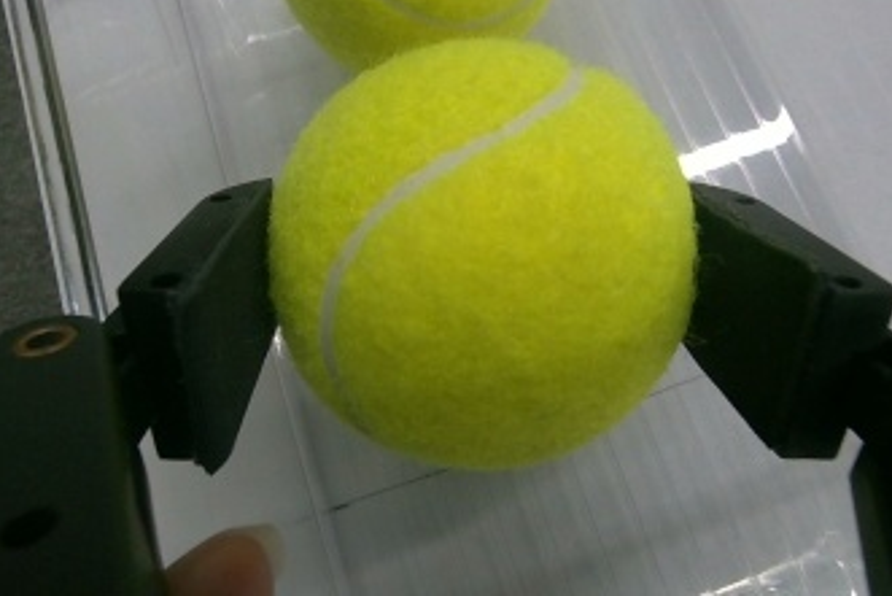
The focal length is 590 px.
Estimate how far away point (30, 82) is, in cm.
17.0
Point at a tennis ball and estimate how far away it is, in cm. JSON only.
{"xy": [481, 219], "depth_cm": 7.6}
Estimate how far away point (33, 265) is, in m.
0.85
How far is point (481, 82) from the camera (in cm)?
8.3
